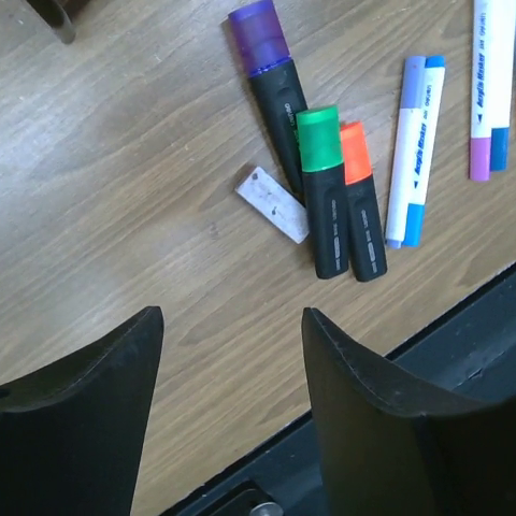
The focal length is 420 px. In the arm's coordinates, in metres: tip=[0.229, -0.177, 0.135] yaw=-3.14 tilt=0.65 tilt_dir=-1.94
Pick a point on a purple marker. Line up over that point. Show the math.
Purple marker: pixel (410, 124)
Spot straight below the gripper: (187, 241)
Error right in the picture ~ 0.143 m
Error up in the picture ~ 0.072 m
Picture right, in the arm's axes = (cos(yaw), sin(yaw)) = (cos(-3.14), sin(-3.14)) = (-1.000, -0.002)
Picture up, in the arm's axes = (-sin(yaw), cos(yaw)) = (0.002, -1.000)
Move = error right * picture right + error up * picture up = 0.143 * (-1.000, -0.002) + 0.072 * (0.002, -1.000) = (-0.143, -0.072) m
Goal = tip + move = (0.229, -0.177) + (-0.143, -0.072) = (0.086, -0.249) m
Length of the move = sqrt((-0.143)**2 + (-0.072)**2) = 0.160 m
Lined up to begin with (within 0.02 m)? 0.160 >= 0.02, so no
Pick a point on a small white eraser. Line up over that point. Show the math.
Small white eraser: pixel (259, 188)
Spot straight below the gripper: (187, 241)
Error right in the picture ~ 0.043 m
Error up in the picture ~ 0.033 m
Picture right, in the arm's axes = (cos(yaw), sin(yaw)) = (cos(-3.14), sin(-3.14)) = (-1.000, -0.002)
Picture up, in the arm's axes = (-sin(yaw), cos(yaw)) = (0.002, -1.000)
Move = error right * picture right + error up * picture up = 0.043 * (-1.000, -0.002) + 0.033 * (0.002, -1.000) = (-0.043, -0.033) m
Goal = tip + move = (0.229, -0.177) + (-0.043, -0.033) = (0.186, -0.210) m
Length of the move = sqrt((-0.043)**2 + (-0.033)**2) = 0.054 m
Lined up to begin with (within 0.02 m)? 0.054 >= 0.02, so no
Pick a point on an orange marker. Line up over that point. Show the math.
Orange marker: pixel (367, 242)
Spot straight below the gripper: (187, 241)
Error right in the picture ~ 0.117 m
Error up in the picture ~ -0.004 m
Picture right, in the arm's axes = (cos(yaw), sin(yaw)) = (cos(-3.14), sin(-3.14)) = (-1.000, -0.002)
Picture up, in the arm's axes = (-sin(yaw), cos(yaw)) = (0.002, -1.000)
Move = error right * picture right + error up * picture up = 0.117 * (-1.000, -0.002) + (-0.004) * (0.002, -1.000) = (-0.117, 0.004) m
Goal = tip + move = (0.229, -0.177) + (-0.117, 0.004) = (0.112, -0.173) m
Length of the move = sqrt((-0.117)**2 + 0.004**2) = 0.117 m
Lined up to begin with (within 0.02 m)? 0.117 >= 0.02, so no
